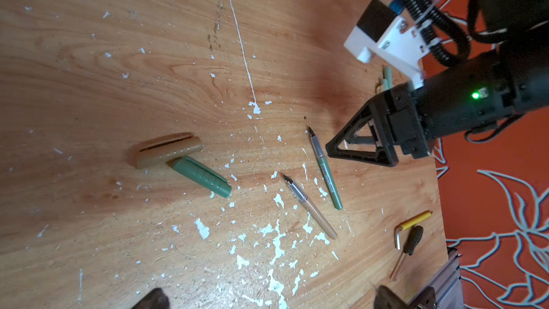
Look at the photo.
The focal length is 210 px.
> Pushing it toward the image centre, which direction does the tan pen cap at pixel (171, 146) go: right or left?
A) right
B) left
A) right
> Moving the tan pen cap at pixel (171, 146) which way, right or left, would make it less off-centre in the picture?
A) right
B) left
A) right
